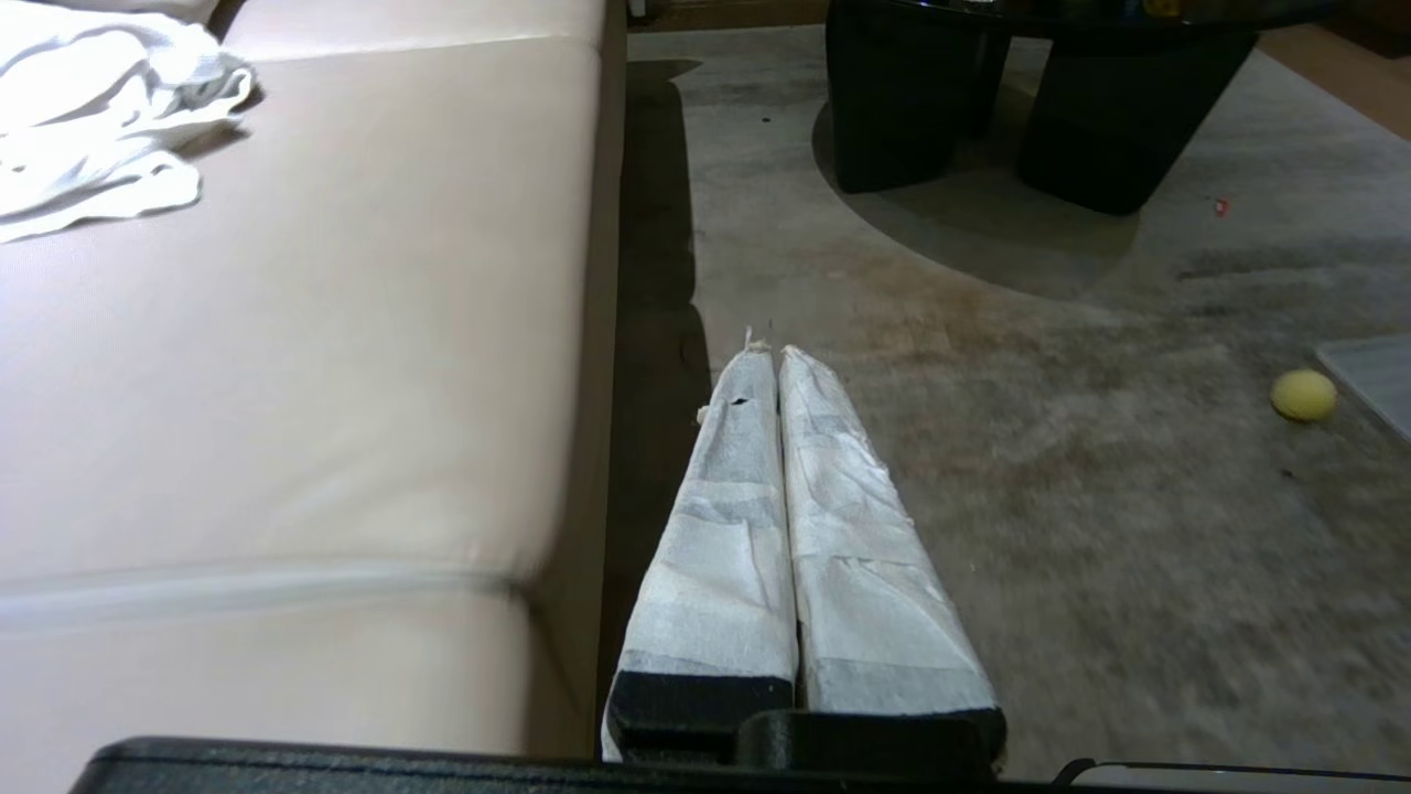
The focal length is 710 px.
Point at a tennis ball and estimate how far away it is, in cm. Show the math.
Position in the image: (1304, 393)
Opposite edges: (1304, 368), (1304, 422)
Apparent span = 422 − 368 = 54 px
Real span ≈ 7.2 cm
Distance from the camera = focal length × real span ÷ apparent span = 710 × 7.2 ÷ 54 = 94.7 cm
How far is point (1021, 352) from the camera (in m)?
1.069
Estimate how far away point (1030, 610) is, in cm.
79.0
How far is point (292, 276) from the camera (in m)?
0.526
